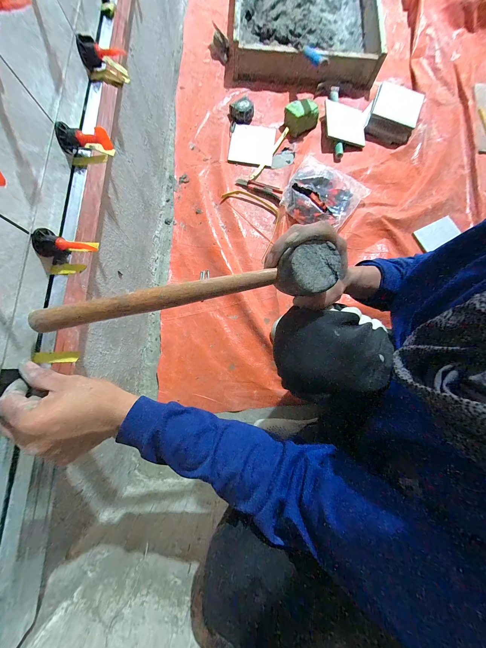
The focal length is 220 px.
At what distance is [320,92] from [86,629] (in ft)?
4.696

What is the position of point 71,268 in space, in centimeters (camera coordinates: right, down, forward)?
(-21.4, -6.9, 27.9)

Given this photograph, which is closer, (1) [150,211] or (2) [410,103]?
(1) [150,211]

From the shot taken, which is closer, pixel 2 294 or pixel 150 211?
pixel 2 294

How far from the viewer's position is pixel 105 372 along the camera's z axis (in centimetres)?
44.7

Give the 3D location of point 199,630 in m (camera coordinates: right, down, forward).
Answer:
(-0.049, 0.347, 0.252)

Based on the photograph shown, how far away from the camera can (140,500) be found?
0.494 metres

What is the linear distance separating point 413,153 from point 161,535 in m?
1.337

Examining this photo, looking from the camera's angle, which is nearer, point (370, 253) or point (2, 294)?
point (2, 294)

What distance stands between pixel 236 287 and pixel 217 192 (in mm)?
635

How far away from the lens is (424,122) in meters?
0.812

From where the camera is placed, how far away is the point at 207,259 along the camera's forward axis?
27.50 inches

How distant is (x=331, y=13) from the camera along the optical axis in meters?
0.941

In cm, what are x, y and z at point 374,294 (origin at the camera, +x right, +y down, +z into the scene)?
(21.3, -4.9, 36.2)

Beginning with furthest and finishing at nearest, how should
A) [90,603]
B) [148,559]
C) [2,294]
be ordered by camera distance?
[148,559]
[90,603]
[2,294]

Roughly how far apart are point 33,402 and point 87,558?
322 millimetres

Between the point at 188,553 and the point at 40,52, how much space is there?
0.710 m

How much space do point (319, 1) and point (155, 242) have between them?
1.310 meters

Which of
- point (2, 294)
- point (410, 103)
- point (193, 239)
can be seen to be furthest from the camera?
point (410, 103)

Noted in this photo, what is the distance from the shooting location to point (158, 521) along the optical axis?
1.408 feet

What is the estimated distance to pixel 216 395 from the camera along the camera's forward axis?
630mm

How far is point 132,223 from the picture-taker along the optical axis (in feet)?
1.775

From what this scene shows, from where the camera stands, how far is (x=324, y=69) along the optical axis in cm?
78.2
